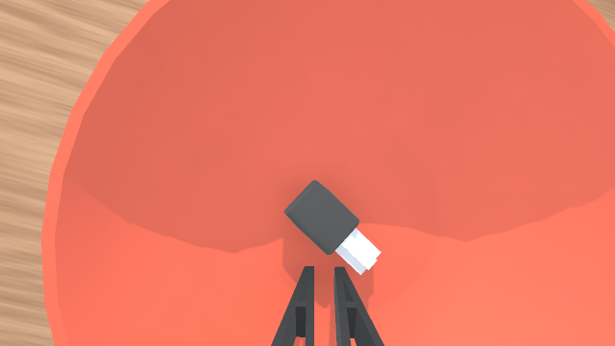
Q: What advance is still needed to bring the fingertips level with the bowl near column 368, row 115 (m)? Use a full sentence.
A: The gripper's remaining advance to be level with the bowl near column 368, row 115 is 0.034 m.
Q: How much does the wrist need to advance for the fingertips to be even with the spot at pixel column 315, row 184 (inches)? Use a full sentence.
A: Looking down the gripper's axis, the fingertips are behind the spot at pixel column 315, row 184 by 0.3 in.
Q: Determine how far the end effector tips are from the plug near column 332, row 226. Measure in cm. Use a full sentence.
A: The distance from the fingertips to the plug near column 332, row 226 is 2.3 cm.
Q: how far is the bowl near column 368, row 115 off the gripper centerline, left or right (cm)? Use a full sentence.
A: The lateral offset of the bowl near column 368, row 115 from the gripper fingertips is 1.8 cm right.
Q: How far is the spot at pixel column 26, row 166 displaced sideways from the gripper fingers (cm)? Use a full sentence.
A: For the fingers to line up with the spot at pixel column 26, row 166, the hand should shift 11.1 cm left.
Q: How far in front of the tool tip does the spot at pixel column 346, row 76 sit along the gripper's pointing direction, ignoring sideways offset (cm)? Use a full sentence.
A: In the pointing direction, the distance still to close between the jaws and the spot at pixel column 346, row 76 is 3.4 cm.
